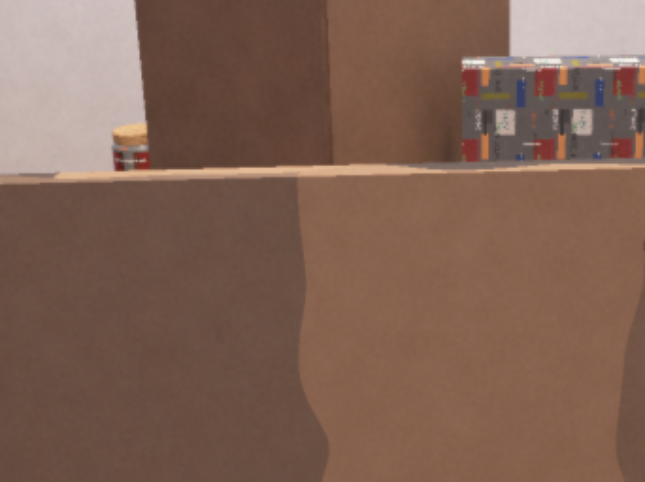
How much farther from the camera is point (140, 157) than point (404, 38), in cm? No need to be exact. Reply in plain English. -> About 49 cm further away.
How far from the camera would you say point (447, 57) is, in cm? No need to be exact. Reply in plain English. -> It's 94 cm away.
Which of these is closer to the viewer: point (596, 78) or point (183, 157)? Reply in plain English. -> Should be point (596, 78).
